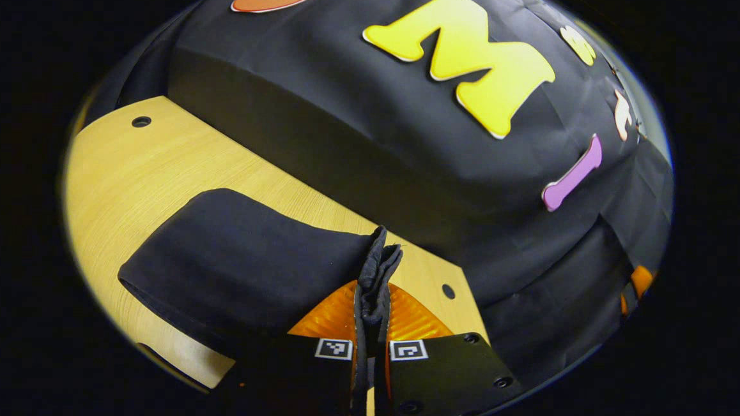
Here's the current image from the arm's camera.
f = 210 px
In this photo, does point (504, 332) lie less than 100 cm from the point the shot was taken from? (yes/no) Yes
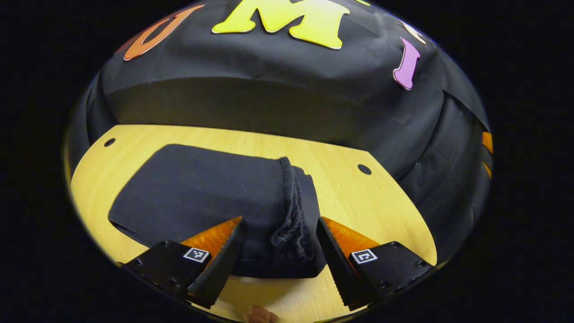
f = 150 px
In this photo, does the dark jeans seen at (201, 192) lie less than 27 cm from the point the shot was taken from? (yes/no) Yes
